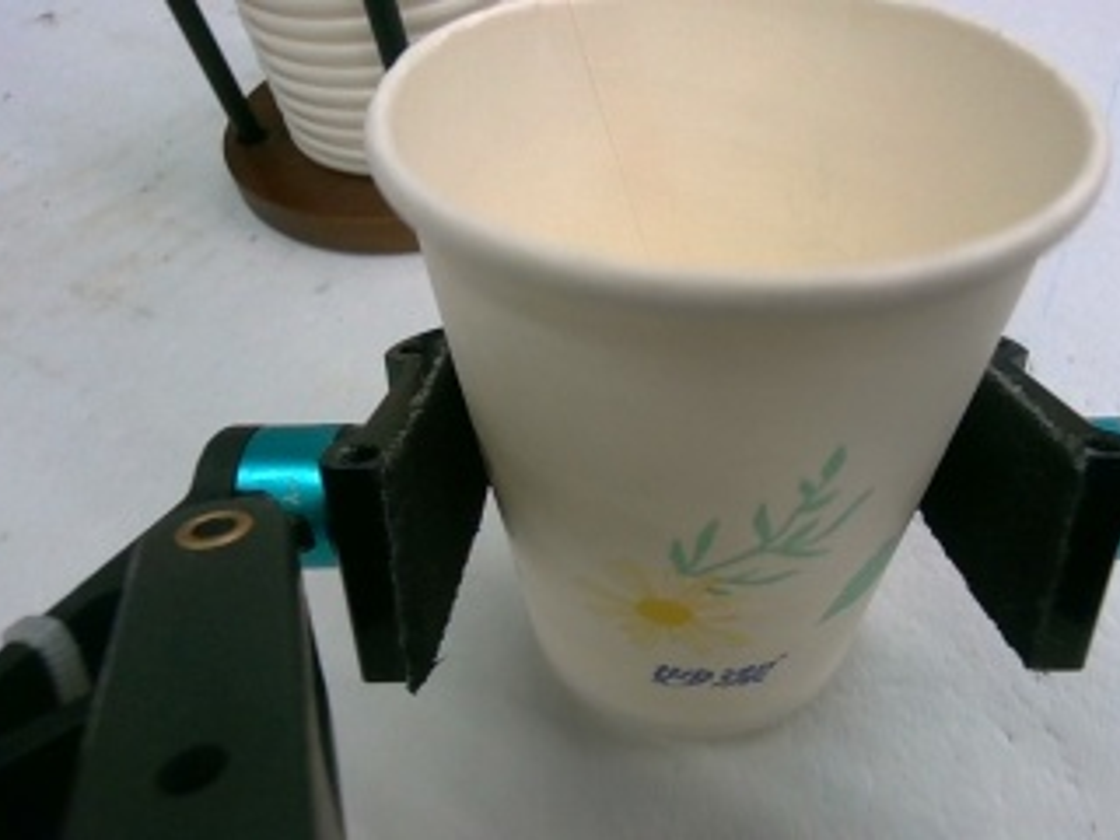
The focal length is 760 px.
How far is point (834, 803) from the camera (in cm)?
10.9
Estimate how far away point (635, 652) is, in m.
0.086
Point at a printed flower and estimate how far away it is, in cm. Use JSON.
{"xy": [659, 603], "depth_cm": 7.8}
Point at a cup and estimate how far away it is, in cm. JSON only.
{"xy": [736, 197], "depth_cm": 9.9}
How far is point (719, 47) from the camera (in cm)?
9.0
